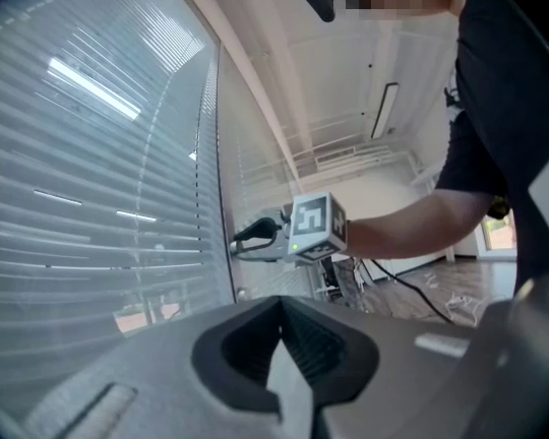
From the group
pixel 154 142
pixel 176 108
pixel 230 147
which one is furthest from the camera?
pixel 230 147

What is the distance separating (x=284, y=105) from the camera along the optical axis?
2.11m

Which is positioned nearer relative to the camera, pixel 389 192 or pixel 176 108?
pixel 176 108

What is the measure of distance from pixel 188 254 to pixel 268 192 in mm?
570

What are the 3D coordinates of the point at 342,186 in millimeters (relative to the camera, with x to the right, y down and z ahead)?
(1479, -724, 3176)

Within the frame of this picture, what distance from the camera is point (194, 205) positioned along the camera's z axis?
0.26m

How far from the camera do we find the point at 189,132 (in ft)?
0.94

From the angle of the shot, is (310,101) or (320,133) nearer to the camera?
(310,101)

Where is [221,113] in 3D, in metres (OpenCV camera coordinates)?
(-0.180, -0.365, 0.448)

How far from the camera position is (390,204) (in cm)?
276.9

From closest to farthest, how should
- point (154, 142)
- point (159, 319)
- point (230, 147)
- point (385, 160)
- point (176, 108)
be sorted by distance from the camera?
point (159, 319), point (154, 142), point (176, 108), point (230, 147), point (385, 160)

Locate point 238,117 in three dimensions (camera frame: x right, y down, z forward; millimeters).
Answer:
(-158, -456, 600)

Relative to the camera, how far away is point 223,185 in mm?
366

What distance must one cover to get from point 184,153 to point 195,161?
0.03m

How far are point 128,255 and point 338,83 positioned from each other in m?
2.88

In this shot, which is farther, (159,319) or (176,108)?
(176,108)

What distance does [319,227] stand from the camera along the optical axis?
0.602ft

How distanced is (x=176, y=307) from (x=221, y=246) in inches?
5.75

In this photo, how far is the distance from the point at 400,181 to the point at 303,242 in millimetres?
3839

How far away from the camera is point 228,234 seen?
32.9 cm

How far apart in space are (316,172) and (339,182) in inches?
21.73

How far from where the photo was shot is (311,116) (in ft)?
7.69

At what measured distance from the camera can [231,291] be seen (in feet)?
0.94
